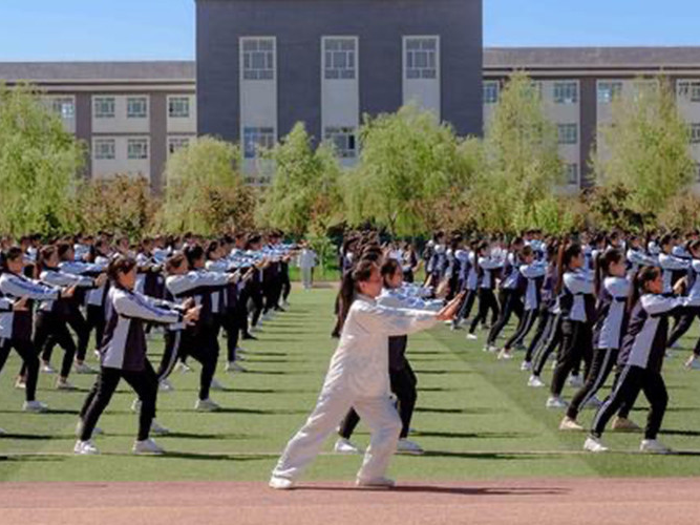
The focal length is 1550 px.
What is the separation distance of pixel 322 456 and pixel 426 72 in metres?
62.8

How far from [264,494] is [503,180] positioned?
6386 cm

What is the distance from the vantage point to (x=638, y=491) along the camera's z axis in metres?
11.7

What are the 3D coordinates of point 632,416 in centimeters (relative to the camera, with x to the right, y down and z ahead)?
(315, 172, 1726)

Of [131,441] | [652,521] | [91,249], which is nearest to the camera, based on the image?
[652,521]

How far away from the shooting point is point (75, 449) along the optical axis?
1470cm

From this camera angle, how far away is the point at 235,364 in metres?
23.6

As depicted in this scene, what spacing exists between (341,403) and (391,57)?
6559cm

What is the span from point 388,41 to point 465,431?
202 feet

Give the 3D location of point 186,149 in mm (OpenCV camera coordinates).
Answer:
(-7838, -5401, 74177)

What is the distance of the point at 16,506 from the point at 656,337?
20.7 feet

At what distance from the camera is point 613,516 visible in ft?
34.3

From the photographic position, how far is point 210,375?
1837cm

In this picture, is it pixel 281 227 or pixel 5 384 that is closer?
pixel 5 384

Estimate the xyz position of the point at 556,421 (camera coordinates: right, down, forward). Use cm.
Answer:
(223, 171, 1667)

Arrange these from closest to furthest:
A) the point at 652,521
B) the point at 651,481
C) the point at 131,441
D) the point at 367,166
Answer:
the point at 652,521
the point at 651,481
the point at 131,441
the point at 367,166

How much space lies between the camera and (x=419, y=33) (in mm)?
76230

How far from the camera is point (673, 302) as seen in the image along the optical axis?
14.5m

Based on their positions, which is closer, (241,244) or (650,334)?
(650,334)

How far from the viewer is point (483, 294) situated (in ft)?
95.3

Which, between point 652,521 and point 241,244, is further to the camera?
point 241,244

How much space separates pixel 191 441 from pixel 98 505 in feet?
14.5

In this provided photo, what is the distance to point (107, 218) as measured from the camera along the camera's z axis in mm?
68258
